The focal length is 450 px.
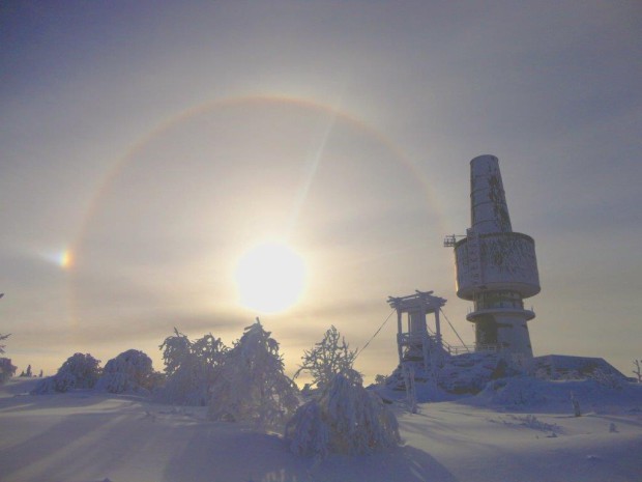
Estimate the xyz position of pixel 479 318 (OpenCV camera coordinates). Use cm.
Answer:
(1737, 849, 4866)

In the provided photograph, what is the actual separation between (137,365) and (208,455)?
18.9 metres

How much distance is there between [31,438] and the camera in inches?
306

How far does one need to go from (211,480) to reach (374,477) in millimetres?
2733

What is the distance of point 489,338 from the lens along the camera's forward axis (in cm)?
4691

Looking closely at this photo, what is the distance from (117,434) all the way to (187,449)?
1552 mm

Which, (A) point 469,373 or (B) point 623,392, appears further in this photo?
(A) point 469,373

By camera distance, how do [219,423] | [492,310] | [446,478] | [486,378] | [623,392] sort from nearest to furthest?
[446,478] → [219,423] → [623,392] → [486,378] → [492,310]

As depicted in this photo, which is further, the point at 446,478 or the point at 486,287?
the point at 486,287

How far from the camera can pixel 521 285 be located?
4694 centimetres

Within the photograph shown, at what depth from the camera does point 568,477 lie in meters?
7.29

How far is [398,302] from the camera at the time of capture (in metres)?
47.5

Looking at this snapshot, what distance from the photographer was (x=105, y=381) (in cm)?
2252

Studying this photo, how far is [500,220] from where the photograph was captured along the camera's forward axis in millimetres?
50188

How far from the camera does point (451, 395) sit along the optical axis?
37.6m

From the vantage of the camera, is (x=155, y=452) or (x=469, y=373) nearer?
(x=155, y=452)

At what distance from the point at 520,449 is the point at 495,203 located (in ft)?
151

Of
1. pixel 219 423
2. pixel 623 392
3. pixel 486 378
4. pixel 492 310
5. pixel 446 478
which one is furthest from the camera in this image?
pixel 492 310

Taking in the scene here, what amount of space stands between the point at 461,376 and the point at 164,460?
35919 millimetres

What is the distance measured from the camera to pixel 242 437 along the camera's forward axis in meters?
8.95

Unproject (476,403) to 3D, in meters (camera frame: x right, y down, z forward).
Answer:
(9.02, 9.41, 25.77)

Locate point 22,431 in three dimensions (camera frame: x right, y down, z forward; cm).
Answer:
(-548, 349, 816)

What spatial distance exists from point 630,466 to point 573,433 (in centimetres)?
484
